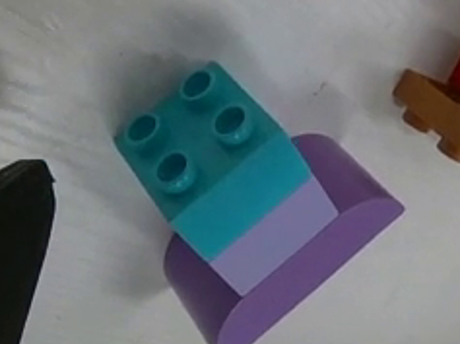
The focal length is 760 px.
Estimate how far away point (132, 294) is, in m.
0.210
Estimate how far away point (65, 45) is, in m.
0.160
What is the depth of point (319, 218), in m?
0.187
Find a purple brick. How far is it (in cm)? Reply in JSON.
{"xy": [305, 212], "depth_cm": 18.3}
